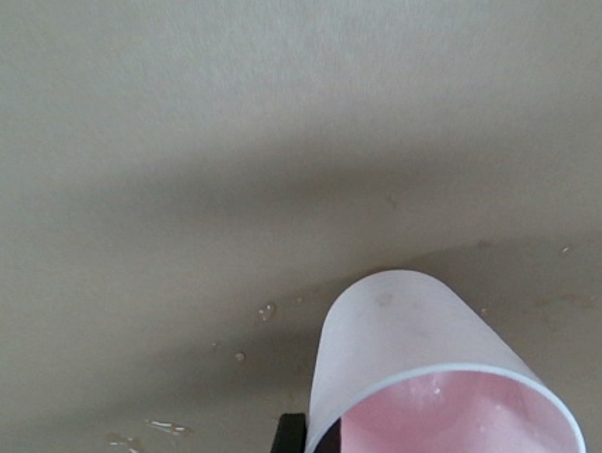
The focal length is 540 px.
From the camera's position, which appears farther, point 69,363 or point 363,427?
point 69,363

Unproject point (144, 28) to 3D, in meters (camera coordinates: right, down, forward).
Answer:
(-0.055, -0.071, 0.200)

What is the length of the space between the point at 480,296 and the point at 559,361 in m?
0.048

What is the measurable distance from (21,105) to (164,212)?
0.064m

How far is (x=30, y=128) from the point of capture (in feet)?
0.692

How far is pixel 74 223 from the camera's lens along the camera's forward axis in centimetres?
21.9

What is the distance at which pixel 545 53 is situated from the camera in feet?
0.647

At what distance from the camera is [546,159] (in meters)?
0.206

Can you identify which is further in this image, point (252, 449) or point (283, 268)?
point (252, 449)

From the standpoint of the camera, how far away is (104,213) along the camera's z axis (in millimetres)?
218

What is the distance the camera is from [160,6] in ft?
0.651

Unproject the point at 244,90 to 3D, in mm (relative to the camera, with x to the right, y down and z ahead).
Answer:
(-21, -50, 204)

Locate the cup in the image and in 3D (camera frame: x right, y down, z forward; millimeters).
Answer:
(409, 337), at (31, 31, 150)

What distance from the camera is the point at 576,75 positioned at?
0.198 metres

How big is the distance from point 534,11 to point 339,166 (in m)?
0.091

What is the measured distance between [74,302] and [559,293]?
0.201 metres

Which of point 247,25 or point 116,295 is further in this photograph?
point 116,295

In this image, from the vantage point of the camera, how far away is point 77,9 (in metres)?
0.200
